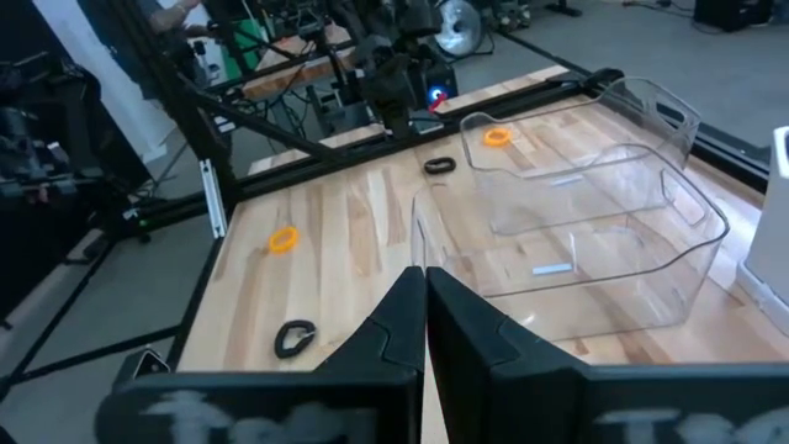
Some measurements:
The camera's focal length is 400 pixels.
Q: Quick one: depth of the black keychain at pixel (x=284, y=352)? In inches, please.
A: 18.1 in.
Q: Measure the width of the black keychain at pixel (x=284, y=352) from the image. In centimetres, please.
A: 5.2 cm.
